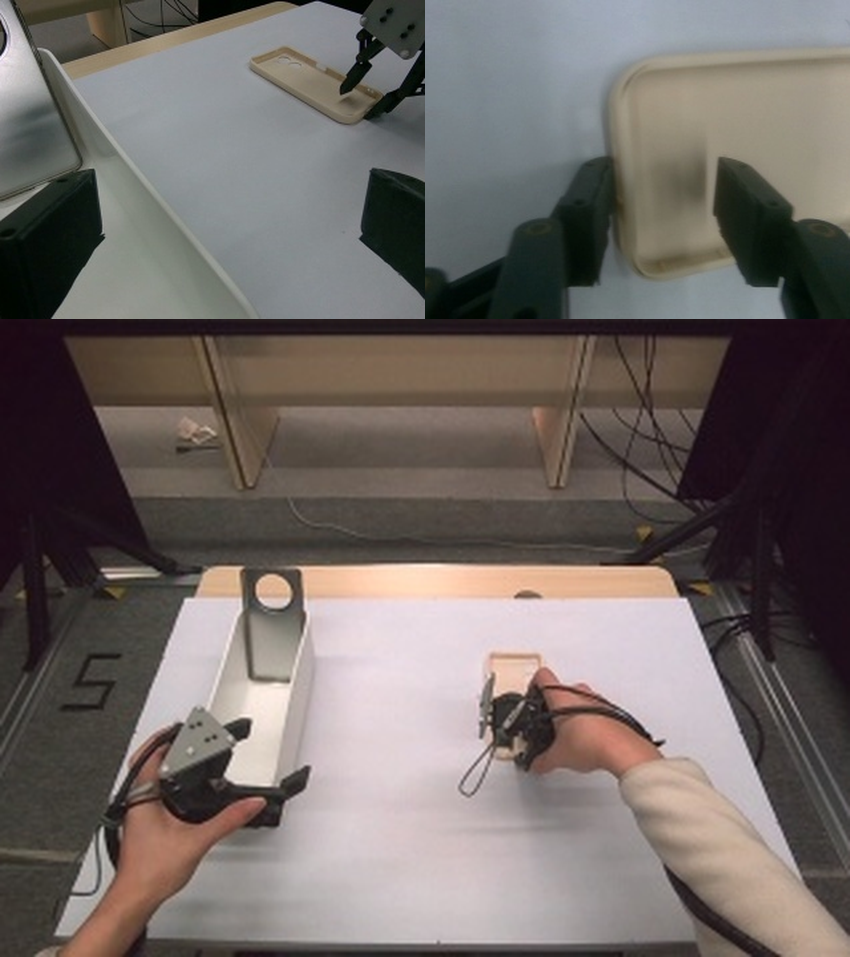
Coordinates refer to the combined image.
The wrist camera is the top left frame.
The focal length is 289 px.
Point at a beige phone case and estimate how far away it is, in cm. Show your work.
Location: (308, 80)
Opposite edges: (256, 55), (367, 111)
Apparent size = √((367 − 256)² + (111 − 55)²) = 124 px
True size ≈ 16.9 cm
Depth = focal length × true size / apparent size = 289 × 16.9 / 124 = 39.4 cm
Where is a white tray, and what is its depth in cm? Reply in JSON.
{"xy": [146, 199], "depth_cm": 14.8}
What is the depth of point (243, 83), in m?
0.380
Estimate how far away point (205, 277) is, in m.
0.124
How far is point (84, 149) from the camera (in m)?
0.264
